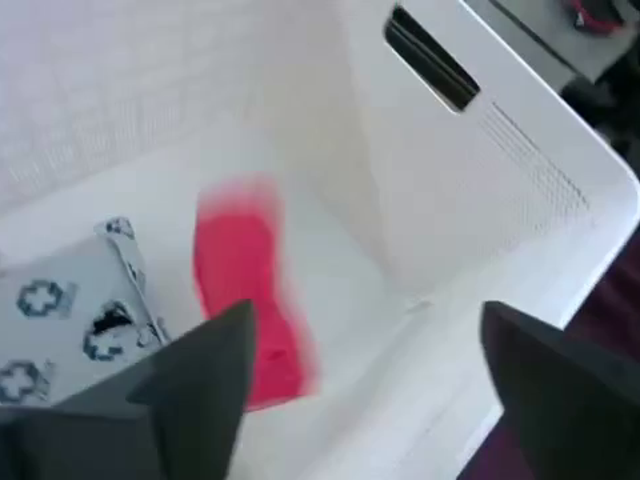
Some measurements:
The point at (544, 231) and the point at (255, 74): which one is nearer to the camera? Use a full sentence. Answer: In this photo, of the point at (544, 231) and the point at (255, 74), the one closer to the camera is the point at (544, 231).
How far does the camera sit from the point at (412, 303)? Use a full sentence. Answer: The z-distance from the camera to the point at (412, 303) is 384 millimeters.
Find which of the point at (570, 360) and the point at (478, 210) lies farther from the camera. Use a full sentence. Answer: Measured from the camera, the farther of the point at (570, 360) and the point at (478, 210) is the point at (478, 210).
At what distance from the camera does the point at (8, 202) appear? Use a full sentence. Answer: Measured from the camera, the point at (8, 202) is 322 millimeters away.
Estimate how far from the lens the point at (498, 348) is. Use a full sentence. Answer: As far as I can tell, the point at (498, 348) is 96 millimeters from the camera.
